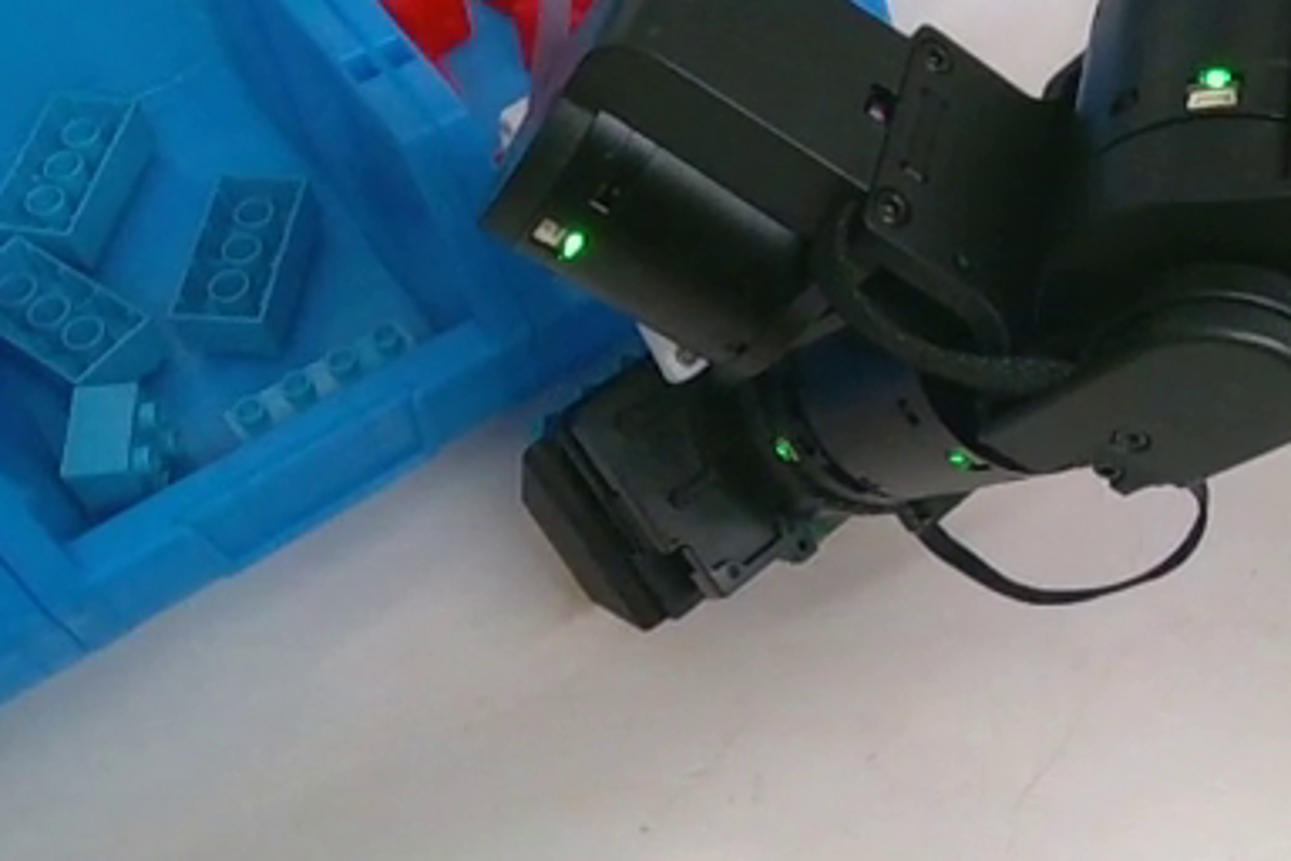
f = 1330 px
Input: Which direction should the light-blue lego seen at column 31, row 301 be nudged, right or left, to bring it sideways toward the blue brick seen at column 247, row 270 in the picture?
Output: right
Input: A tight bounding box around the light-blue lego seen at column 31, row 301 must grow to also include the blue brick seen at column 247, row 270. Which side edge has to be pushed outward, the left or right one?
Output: right
